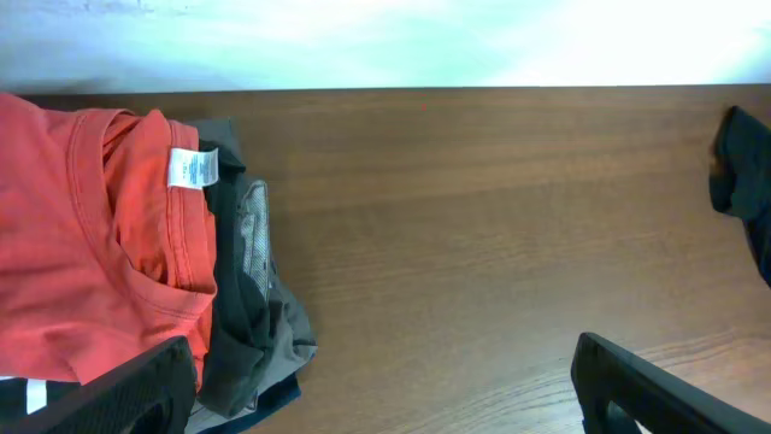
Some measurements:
Determine the axial distance between the fingertips and the white label located at 194,166. I need it in cm. Use a full sentence.
Counting only the direction the gripper points, the white label located at 194,166 is ahead of the jaw tips by 21 centimetres.

how far till the fingertips are even with the cloth located at 109,247
I need it in cm. Use a full sentence.
The remaining forward travel before the fingers are even with the cloth located at 109,247 is 17 centimetres.

Can you confirm the cloth located at 109,247 lies to the right of the end effector? Write 1 for yes and 0 for no.
0

Looking at the image, how far left or right of the fingertips is the white label located at 194,166? I need it in cm. Use a full sentence.
The TCP must translate sideways to align with the white label located at 194,166, by 15 centimetres to the left.

